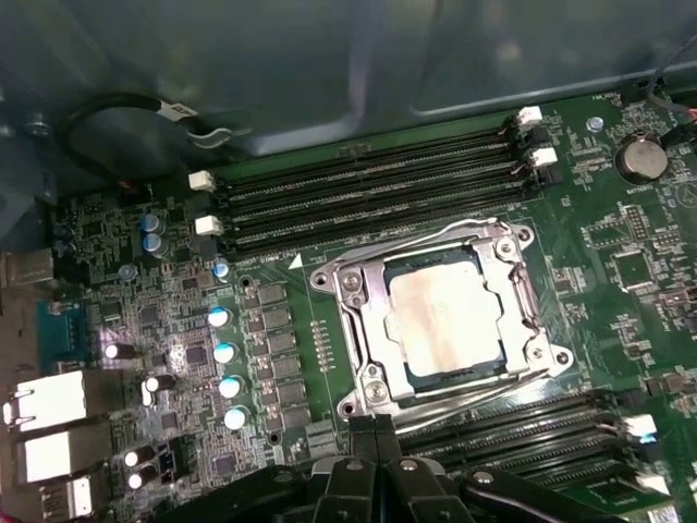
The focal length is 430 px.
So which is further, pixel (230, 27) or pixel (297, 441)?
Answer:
pixel (297, 441)
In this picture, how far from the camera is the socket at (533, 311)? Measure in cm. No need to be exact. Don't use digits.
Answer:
eighteen centimetres
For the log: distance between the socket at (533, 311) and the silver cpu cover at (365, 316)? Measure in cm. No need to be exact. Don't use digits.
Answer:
seven centimetres
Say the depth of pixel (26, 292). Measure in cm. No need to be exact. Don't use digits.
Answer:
seventeen centimetres
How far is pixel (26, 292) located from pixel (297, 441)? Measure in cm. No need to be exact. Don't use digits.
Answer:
twelve centimetres
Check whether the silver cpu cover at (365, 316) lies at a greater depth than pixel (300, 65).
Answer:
yes
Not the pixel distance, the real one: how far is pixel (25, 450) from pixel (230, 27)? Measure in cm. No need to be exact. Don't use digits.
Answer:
sixteen centimetres
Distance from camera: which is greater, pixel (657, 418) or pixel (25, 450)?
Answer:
pixel (657, 418)
